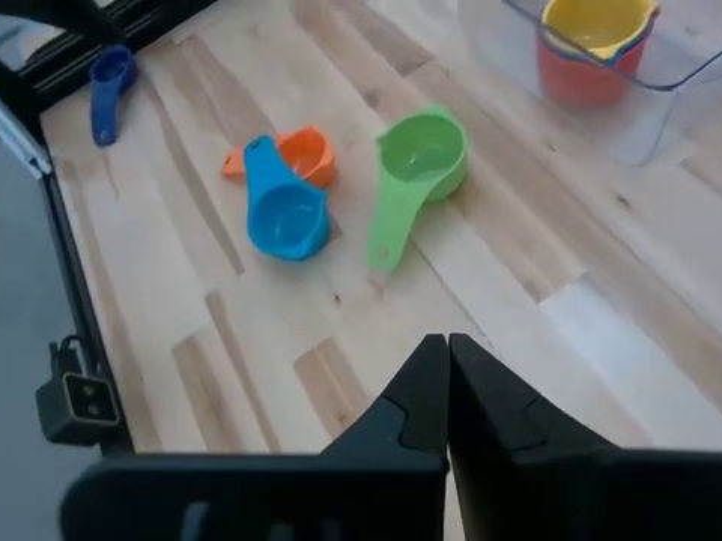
Depth to the spot at <533, 313>, please. Answer in cm.
Answer:
34.5 cm
Depth to the spot at <104, 72>, please. Answer in cm.
Answer:
60.9 cm
Depth to the spot at <375, 181>, please. Answer in cm.
Answer:
43.7 cm
Depth to the spot at <366, 263>, please. Answer in cm.
Answer:
40.4 cm
Depth to the spot at <131, 80>, please. Answer in cm.
Answer:
60.4 cm
